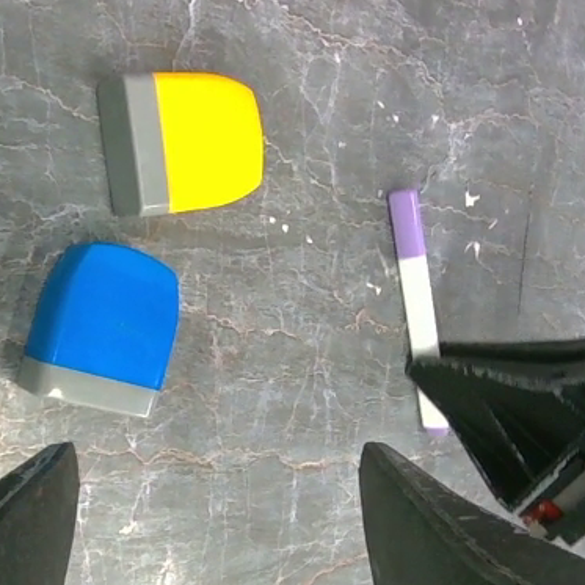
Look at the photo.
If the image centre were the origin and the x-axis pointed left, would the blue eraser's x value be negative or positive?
Positive.
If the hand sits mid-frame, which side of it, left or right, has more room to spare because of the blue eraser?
Right.
